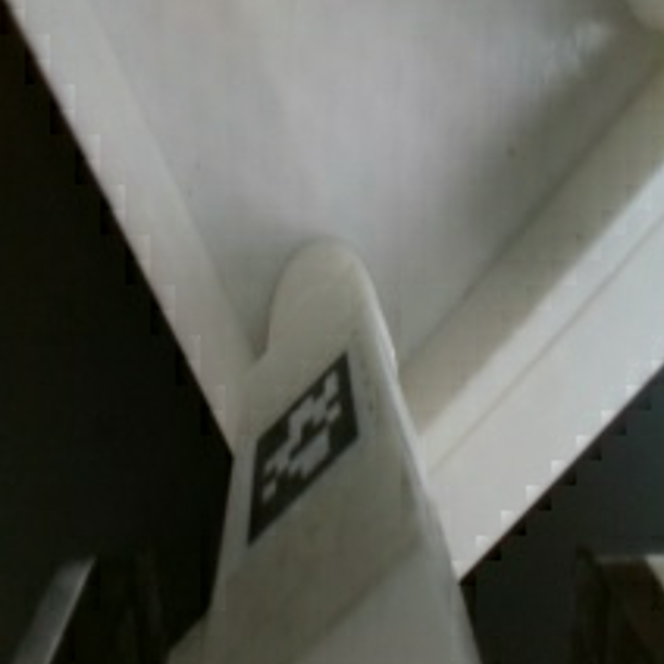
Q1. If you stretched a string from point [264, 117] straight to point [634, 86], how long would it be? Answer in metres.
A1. 0.107 metres.

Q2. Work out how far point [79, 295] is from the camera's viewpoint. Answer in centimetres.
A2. 14.3 centimetres.

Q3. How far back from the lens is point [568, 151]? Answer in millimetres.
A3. 147 millimetres.

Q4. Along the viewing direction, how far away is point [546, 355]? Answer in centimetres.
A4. 13.0 centimetres.

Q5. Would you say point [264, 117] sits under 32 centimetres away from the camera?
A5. Yes.

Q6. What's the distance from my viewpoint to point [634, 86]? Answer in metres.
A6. 0.145 metres.

